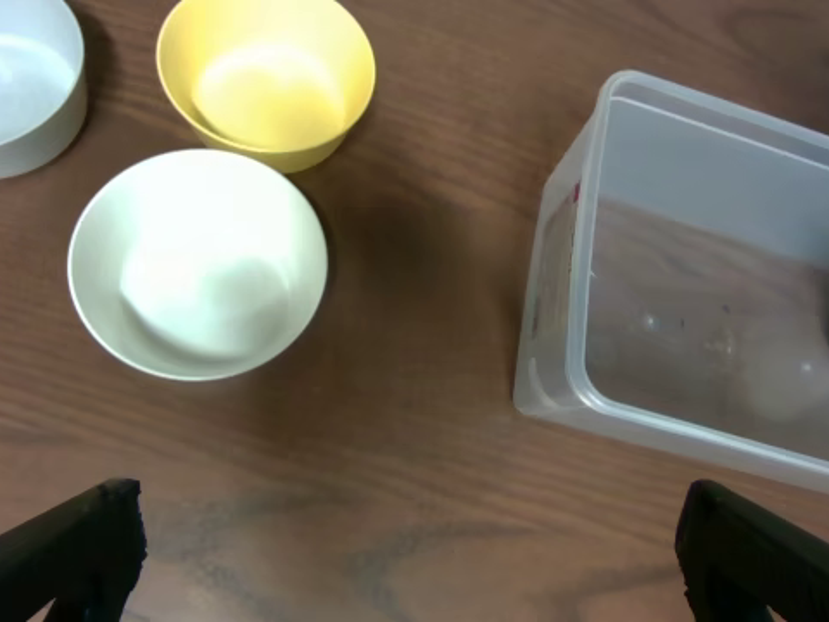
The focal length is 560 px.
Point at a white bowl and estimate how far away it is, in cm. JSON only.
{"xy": [197, 247], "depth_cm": 31.3}
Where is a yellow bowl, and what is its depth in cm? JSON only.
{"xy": [266, 63], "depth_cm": 36.0}
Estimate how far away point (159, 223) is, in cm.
30.1
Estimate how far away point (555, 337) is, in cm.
26.5
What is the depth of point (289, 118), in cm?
35.5
